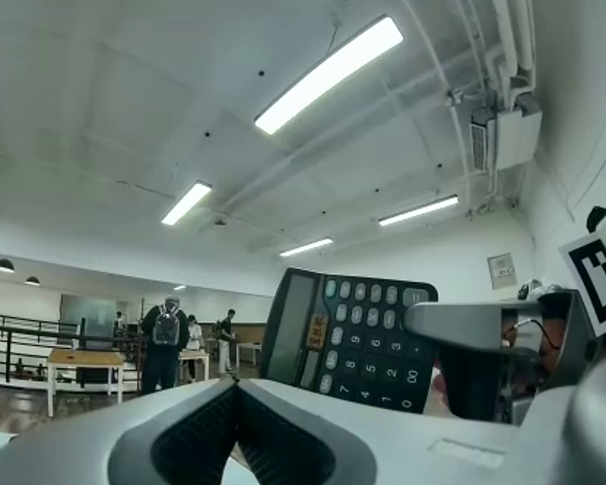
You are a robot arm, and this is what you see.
Measured in 3D, the distance from pixel 381,120 to the calculator at 355,336 is 9.4 ft.
Pixel 380,192 lies at roughly 12.5 ft from the camera.
Pixel 392,132 and pixel 297,162 sit about 4.2 ft from each other.
When the calculator at 355,336 and pixel 392,132 are compared by distance to the camera, the closer is the calculator at 355,336.
Between pixel 113,231 and pixel 396,313, the more distant from the lens is pixel 113,231.
In terms of distance to the camera, between pixel 297,162 and pixel 381,120 the larger belongs to pixel 297,162.
